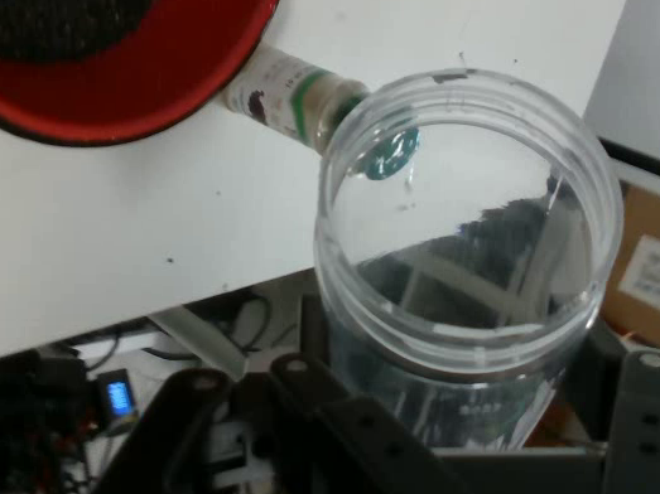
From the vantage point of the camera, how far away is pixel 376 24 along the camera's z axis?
45.1 cm

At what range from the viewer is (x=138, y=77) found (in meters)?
0.294

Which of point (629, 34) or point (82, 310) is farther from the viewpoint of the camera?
point (629, 34)

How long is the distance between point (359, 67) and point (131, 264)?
0.180 metres

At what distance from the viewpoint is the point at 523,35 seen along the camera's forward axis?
0.589 metres

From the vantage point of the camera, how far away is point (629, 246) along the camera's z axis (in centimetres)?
122.7

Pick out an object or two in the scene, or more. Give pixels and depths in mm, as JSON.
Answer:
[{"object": "green-capped bottle", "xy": [285, 102], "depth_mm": 346}, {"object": "red bowl", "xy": [172, 102], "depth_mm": 290}]

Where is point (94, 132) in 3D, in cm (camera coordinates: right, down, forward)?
(-8.2, -4.0, 26.5)

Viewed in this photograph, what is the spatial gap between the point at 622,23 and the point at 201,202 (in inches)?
30.78

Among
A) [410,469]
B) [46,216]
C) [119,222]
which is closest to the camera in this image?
[410,469]

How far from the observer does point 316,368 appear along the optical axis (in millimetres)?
143

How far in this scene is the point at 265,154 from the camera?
1.405 ft

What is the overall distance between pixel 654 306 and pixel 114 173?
1061mm

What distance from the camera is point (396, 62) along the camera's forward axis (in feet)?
1.586

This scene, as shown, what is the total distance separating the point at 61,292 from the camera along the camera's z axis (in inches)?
14.30

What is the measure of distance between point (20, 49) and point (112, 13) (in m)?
0.039

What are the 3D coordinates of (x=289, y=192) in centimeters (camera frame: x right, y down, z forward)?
(-2.4, -3.3, 45.9)

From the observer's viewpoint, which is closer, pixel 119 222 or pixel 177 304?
pixel 119 222
